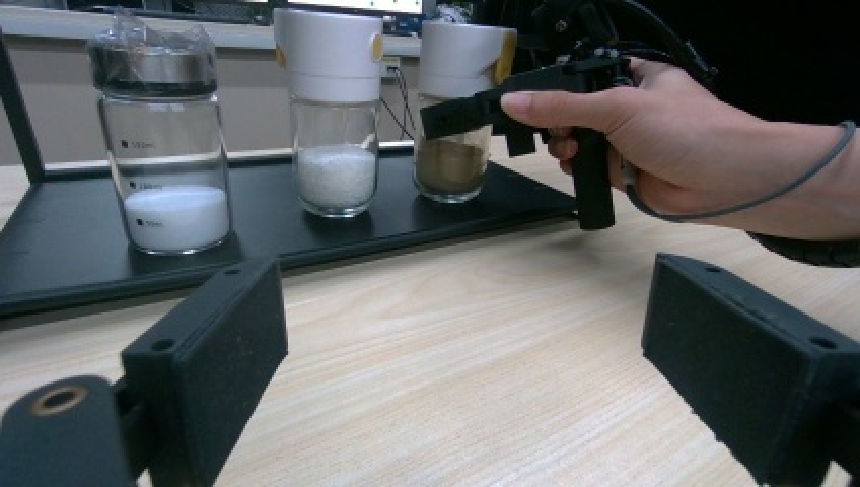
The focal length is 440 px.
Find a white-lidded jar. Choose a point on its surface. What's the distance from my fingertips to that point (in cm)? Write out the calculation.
Where the fingertips would meet: at (467, 272), depth ~ 11.4 cm
White-lidded jar: at (329, 43), depth ~ 25.1 cm
Forward = object depth - fingertip depth = 25.1 - 11.4 = 13.7 cm
Right of the fingertips ~ -6.7 cm
Down from the fingertips ~ -12.2 cm
Distance = sqrt(forward**2 + right**2 + down**2) = sqrt(13.7**2 + (-6.7)**2 + (-12.2)**2) = 19.5 cm
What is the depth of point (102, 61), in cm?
20.3
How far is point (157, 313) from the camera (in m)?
0.214
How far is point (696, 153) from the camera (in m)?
0.216
